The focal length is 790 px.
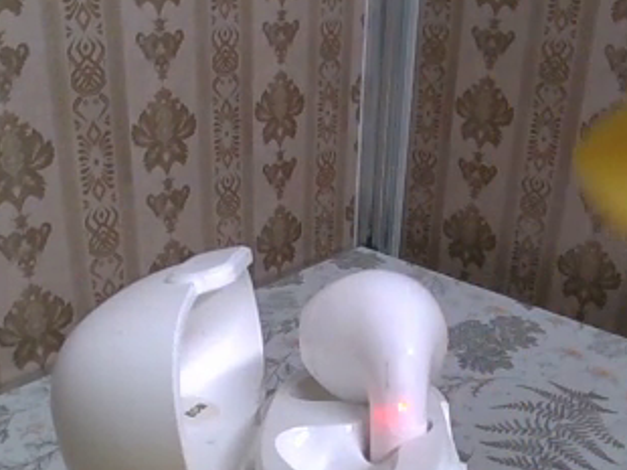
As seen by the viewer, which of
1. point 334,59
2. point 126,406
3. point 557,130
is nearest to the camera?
point 126,406

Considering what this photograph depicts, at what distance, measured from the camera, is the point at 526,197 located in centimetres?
81.2

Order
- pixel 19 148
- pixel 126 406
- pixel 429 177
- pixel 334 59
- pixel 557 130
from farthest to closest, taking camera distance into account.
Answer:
pixel 429 177
pixel 334 59
pixel 557 130
pixel 19 148
pixel 126 406

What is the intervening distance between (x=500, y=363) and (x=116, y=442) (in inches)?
24.47

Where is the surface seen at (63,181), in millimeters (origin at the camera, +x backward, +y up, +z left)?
(-634, 41, 197)

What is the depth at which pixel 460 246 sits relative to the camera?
885 millimetres

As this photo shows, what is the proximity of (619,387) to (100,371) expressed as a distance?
624mm

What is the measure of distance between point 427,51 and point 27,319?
19.27 inches

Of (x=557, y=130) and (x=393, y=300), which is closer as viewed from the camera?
(x=393, y=300)

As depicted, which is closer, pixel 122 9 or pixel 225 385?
pixel 225 385

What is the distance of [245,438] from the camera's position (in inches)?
3.02

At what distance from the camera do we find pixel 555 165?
0.78m

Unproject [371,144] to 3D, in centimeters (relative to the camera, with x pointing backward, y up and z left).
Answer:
(-90.2, 10.0, -6.6)

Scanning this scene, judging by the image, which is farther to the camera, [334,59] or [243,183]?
[334,59]

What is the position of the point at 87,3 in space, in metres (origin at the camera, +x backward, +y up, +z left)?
(-0.615, 0.173, 0.169)

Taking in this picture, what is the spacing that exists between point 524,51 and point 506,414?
0.37 meters

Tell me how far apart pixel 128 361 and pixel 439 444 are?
0.03 m

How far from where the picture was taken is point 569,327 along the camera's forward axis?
717mm

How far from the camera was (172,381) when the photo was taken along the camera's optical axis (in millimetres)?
62

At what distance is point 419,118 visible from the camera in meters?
0.88

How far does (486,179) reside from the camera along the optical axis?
840 mm

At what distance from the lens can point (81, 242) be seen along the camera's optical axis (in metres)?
0.66
